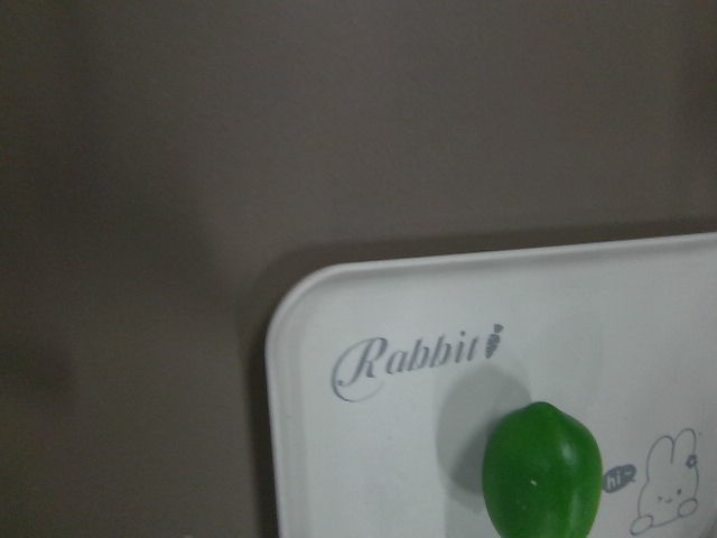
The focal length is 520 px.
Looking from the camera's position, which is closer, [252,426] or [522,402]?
[252,426]

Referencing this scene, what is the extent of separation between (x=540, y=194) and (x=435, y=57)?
82 mm

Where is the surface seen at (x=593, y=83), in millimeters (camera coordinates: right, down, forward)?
(113, -91, 250)

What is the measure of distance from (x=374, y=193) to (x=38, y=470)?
0.17 meters

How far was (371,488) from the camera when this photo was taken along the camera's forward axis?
0.24m

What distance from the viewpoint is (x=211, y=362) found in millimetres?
210

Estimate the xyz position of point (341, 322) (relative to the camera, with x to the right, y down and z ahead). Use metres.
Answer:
(-0.008, 0.022, 0.229)

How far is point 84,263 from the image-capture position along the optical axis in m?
0.19

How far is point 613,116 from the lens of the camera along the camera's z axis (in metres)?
0.26

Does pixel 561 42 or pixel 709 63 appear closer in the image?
pixel 561 42

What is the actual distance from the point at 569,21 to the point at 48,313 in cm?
25.2

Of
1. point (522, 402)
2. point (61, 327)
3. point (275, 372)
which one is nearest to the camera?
point (61, 327)

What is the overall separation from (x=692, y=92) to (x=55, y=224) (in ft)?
1.00

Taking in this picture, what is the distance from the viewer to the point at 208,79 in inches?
7.62

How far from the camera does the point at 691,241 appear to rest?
11.23 inches

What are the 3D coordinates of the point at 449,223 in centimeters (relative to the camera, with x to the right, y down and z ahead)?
(4.1, -2.2, 23.5)

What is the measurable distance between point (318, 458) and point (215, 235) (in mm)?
109

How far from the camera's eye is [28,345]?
7.30 inches

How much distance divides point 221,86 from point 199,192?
0.04 meters

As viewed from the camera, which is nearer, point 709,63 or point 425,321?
point 425,321

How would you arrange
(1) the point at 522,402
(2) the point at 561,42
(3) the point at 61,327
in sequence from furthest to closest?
(1) the point at 522,402, (2) the point at 561,42, (3) the point at 61,327

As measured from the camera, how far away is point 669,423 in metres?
0.30

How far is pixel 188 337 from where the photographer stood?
0.20m
